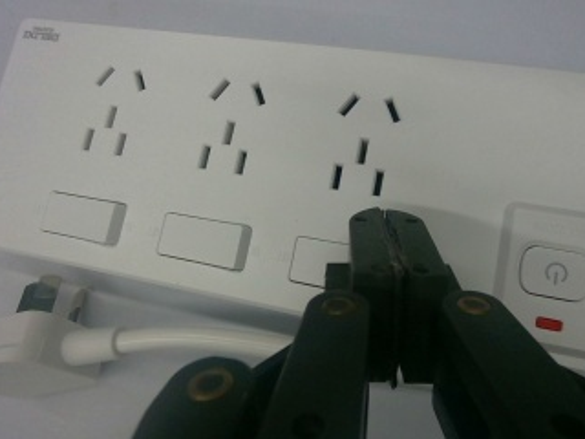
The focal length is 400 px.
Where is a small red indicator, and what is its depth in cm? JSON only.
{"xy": [547, 324], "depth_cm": 10.5}
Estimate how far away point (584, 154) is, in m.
0.11
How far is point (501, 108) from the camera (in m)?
0.12
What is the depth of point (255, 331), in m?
0.13
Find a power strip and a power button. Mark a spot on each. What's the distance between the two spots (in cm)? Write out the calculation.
Power strip: pixel (189, 152), depth ≈ 12.9 cm
Power button: pixel (554, 269), depth ≈ 10.7 cm
Offset in the image plane ≈ 11.3 cm
Depth offset = 12.9 - 10.7 = 2.2 cm
Straight-line distance = √(offset in the image plane² + depth offset²) = √(11.3² + 2.2²) = 11.5 cm
